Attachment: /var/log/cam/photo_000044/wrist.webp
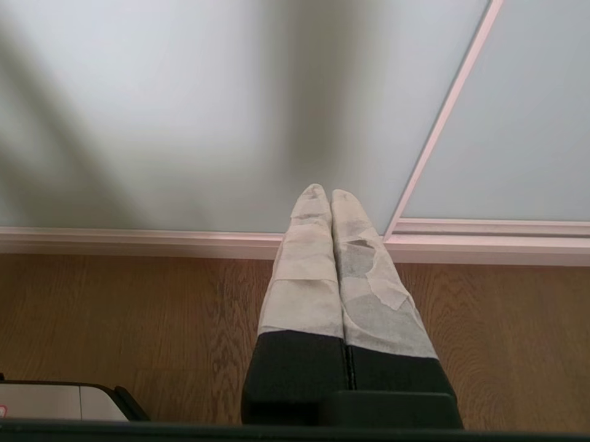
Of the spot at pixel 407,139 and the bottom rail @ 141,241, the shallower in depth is the spot at pixel 407,139.
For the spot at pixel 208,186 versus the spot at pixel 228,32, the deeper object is the spot at pixel 208,186.
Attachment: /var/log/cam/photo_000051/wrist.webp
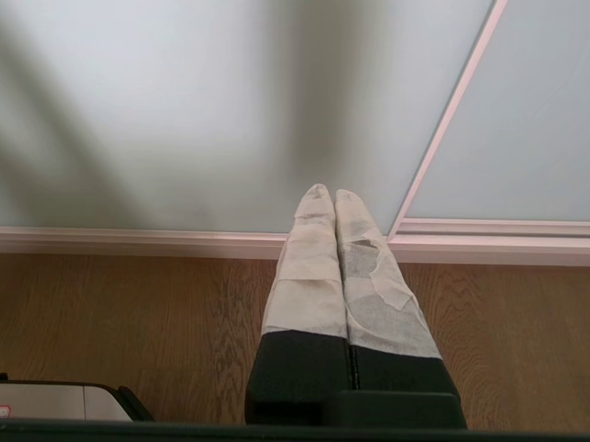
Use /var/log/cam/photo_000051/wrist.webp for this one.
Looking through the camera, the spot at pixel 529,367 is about 74.6 cm away.
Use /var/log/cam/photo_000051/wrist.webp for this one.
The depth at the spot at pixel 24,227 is 77.9 cm.
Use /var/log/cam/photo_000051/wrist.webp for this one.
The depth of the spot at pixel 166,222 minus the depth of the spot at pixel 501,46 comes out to 34.3 cm.
